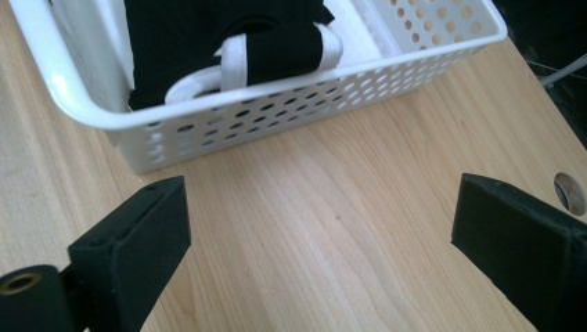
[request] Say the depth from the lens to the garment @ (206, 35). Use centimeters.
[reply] Estimated at 18.4 centimeters.
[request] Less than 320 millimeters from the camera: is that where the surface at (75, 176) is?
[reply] yes
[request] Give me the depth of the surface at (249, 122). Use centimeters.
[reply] Maybe 16.9 centimeters.
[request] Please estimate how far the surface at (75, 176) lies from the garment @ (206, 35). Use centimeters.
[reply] Around 11.3 centimeters, point to point.
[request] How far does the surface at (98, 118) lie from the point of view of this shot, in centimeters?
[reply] It's roughly 10.6 centimeters from the lens.
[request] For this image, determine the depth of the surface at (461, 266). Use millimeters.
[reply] The surface at (461, 266) sits about 247 millimeters away.
